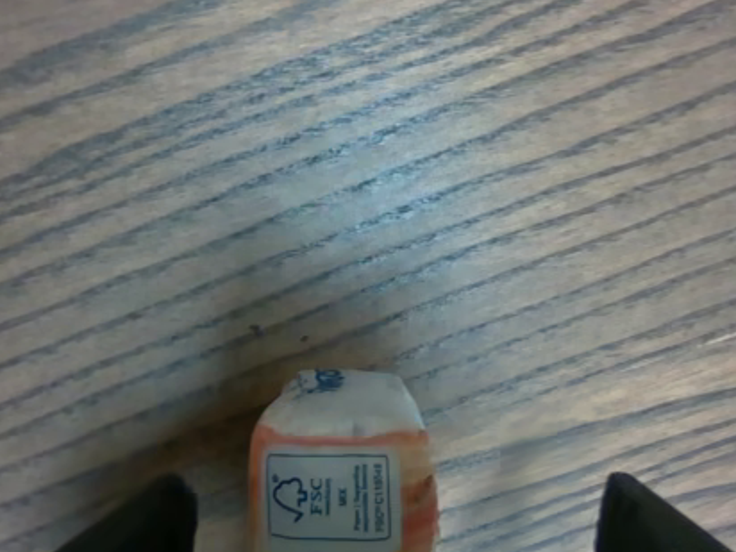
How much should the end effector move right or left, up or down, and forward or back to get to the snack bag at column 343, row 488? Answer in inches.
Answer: Left by 0.2 in, up by 0.8 in and back by 0.6 in
